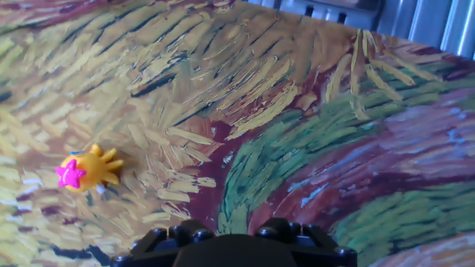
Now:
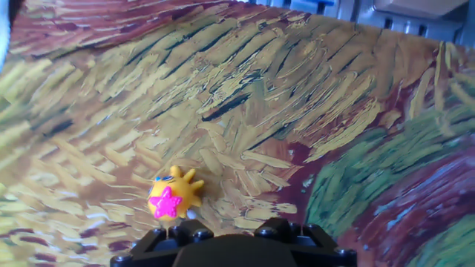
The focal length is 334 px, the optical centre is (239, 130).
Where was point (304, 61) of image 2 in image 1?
[228, 44]
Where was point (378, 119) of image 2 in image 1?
[296, 101]
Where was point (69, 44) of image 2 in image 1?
[12, 22]
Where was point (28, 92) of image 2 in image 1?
out of view
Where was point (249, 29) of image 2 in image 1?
[178, 12]
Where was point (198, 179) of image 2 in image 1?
[125, 151]
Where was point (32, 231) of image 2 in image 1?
out of view
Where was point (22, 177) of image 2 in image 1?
out of view
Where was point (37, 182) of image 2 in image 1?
out of view
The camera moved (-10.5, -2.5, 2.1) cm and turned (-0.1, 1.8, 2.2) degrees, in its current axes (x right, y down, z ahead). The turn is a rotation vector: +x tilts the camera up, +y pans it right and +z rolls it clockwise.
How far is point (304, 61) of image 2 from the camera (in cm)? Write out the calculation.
Same point in image 1: (228, 44)
Lens distortion: small
Corrected for the turn = (228, 44) rotated by (0.1, -1.8, -2.2) degrees = (214, 44)
Parallax in x = 214 - 304 = -90 px
Pixels from centre = 214 - 239 = -25 px
Depth = (focal length · move right - pixels from centre · move ahead) / parallax = (334 · (-10.5) - (-25) · 2.1) / (-90) = (-3507 - (-52.5)) / (-90) = -3454.5 / (-90) = 38.4 cm
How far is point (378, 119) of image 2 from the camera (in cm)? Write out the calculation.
Same point in image 1: (296, 101)
Lens distortion: small
Corrected for the turn = (296, 101) rotated by (0.1, -1.8, -2.2) degrees = (284, 99)
Parallax in x = 284 - 378 = -94 px
Pixels from centre = 284 - 239 = 45 px
Depth = (focal length · move right - pixels from centre · move ahead) / parallax = (334 · (-10.5) - 45 · 2.1) / (-94) = (-3507 - 94.5) / (-94) = -3601.5 / (-94) = 38.3 cm
